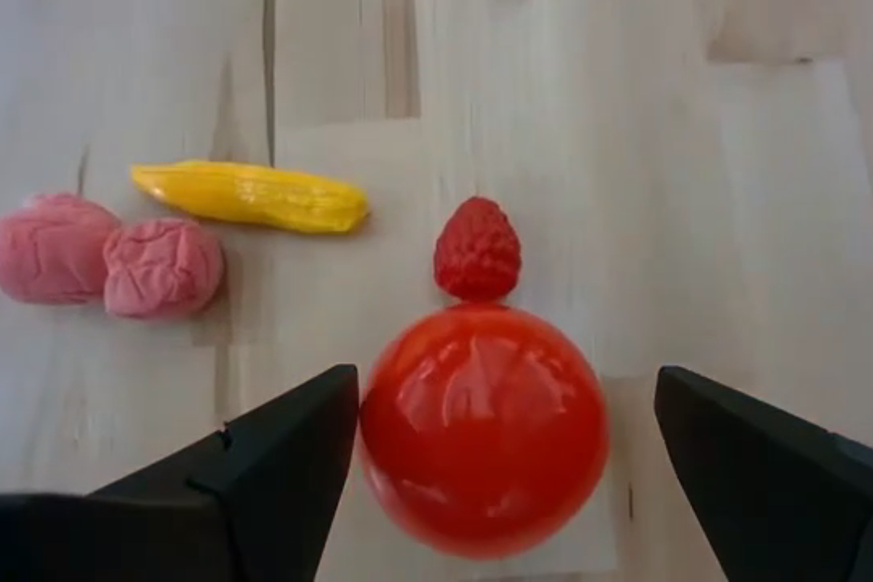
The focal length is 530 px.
To move the yellow fruit located at (236, 193) toward the middle of the image, do I slide it left or right?
Answer: right
Suppose a robot drags the yellow fruit located at (236, 193) a little to the left. Relative to the image, is that away from the centre or toward the centre?
Answer: away from the centre
If this image loads line by line from the bottom up, which of the yellow fruit located at (236, 193) or the red tomato located at (484, 429) appears on screen first?
Answer: the red tomato
